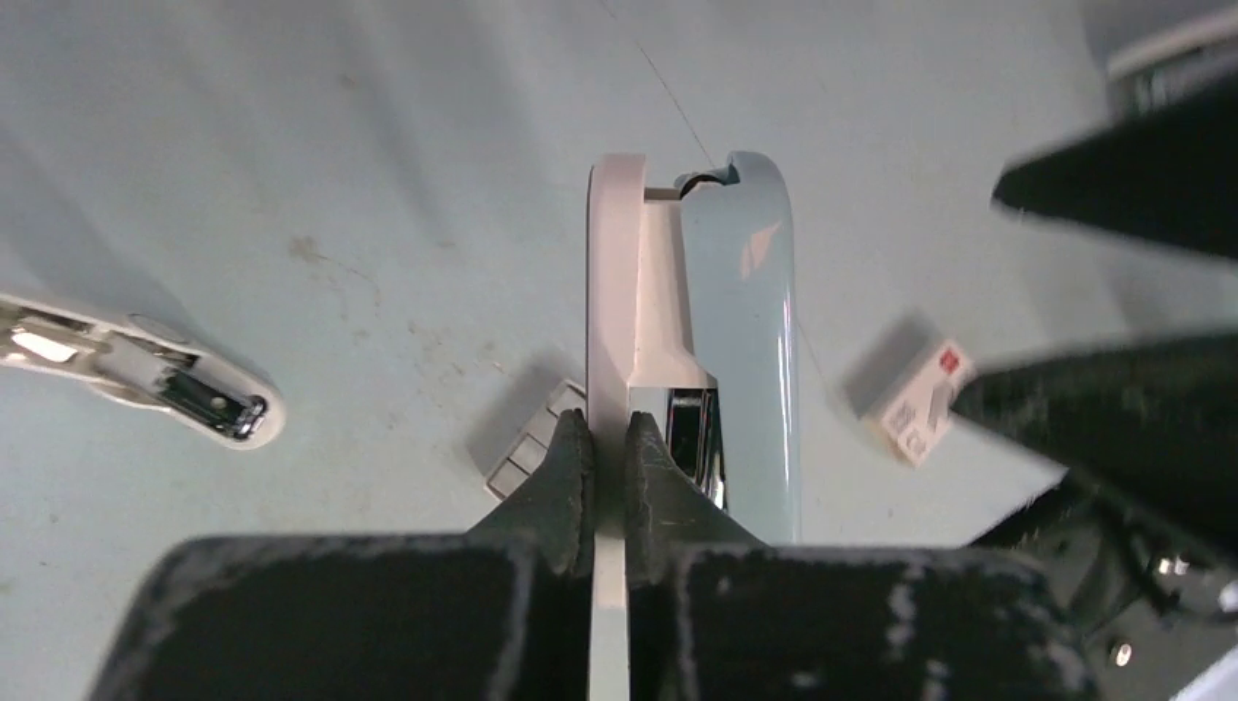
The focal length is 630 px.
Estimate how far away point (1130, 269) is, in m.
0.325
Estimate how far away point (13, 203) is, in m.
0.234
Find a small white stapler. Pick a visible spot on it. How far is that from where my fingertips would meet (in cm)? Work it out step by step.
Where the fingertips would meet: pixel (613, 426), depth ≈ 14.9 cm
Small white stapler: pixel (117, 351), depth ≈ 22.2 cm
Ahead = object depth − fingertip depth = 22.2 − 14.9 = 7.3 cm
Right of the fingertips ≈ -17.8 cm
Down from the fingertips ≈ -1.8 cm
Distance = √(ahead² + right² + down²) = √(7.3² + (-17.8)² + (-1.8)²) = 19.3 cm
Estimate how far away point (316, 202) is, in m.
0.254
